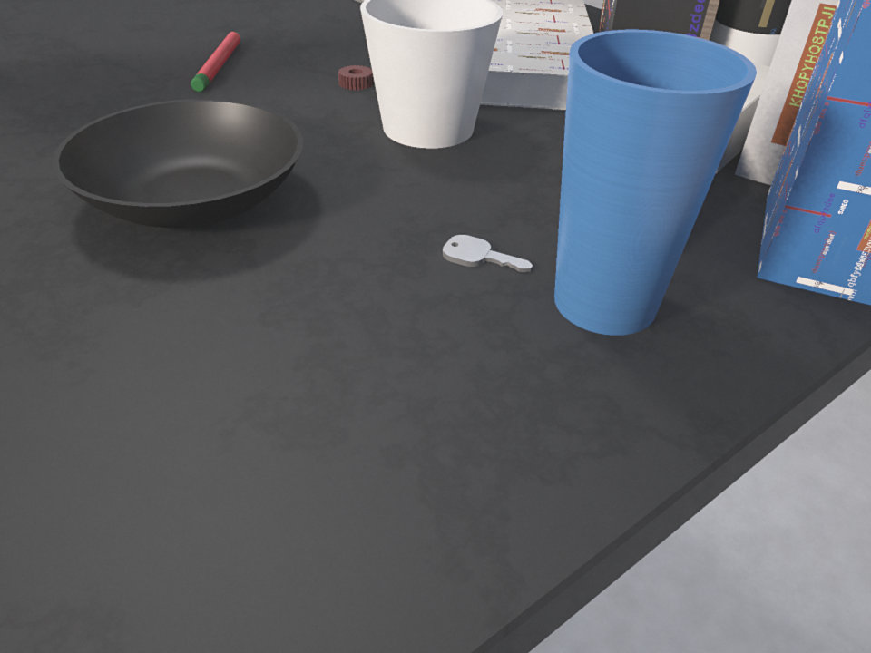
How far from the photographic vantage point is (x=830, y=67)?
12.32 inches

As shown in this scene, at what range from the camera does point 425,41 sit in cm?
40.1

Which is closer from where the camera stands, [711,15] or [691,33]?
[691,33]

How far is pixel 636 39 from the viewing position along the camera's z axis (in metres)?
0.289

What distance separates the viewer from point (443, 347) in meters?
0.307

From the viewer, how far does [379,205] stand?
398mm

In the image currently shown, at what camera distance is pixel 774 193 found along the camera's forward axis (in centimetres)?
38.7

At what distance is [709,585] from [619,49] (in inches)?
42.08

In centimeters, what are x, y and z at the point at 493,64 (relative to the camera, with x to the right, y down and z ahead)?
(4.0, -18.3, 50.4)

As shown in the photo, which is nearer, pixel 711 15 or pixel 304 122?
pixel 304 122

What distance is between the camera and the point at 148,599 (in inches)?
8.46

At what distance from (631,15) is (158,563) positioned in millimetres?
466

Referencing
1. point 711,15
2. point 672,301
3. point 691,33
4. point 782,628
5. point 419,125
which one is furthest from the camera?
point 711,15

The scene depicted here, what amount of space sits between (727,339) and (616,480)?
102 millimetres

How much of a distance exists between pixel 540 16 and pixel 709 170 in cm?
38.2

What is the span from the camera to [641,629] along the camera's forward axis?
1.087 meters

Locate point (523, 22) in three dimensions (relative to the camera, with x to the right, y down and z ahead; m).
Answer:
(0.070, -0.245, 0.581)
